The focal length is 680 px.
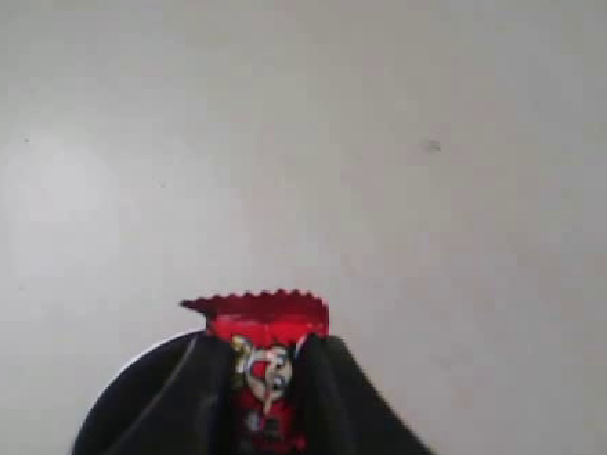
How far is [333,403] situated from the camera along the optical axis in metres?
0.09

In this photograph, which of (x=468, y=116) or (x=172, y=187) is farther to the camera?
(x=468, y=116)

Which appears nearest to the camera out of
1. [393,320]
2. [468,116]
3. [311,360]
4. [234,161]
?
[311,360]

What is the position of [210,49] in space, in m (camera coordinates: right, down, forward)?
(-0.043, -0.083, 0.314)

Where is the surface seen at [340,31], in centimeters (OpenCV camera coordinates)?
(1.8, -9.7, 33.5)

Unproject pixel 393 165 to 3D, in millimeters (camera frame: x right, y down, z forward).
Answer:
(38, -27, 291)

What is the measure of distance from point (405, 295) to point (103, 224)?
116 mm

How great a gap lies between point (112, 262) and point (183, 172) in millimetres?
49

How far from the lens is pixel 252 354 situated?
11.2cm

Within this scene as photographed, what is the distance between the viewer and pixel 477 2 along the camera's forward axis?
0.36 m

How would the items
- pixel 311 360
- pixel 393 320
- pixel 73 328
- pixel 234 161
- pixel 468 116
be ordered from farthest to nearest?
pixel 468 116 → pixel 234 161 → pixel 393 320 → pixel 73 328 → pixel 311 360

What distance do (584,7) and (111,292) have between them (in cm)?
29.4

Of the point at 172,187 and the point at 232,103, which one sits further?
the point at 232,103

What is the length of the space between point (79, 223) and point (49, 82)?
0.07 meters

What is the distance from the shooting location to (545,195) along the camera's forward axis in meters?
0.29

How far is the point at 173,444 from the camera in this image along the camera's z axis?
0.267ft

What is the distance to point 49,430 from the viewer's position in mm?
208

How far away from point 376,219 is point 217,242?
2.55 inches

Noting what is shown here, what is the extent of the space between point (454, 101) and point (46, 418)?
0.22 m

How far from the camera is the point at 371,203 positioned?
27.7 centimetres

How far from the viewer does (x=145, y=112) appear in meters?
0.29

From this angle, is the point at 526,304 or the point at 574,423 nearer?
the point at 574,423

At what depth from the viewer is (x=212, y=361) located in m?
0.10
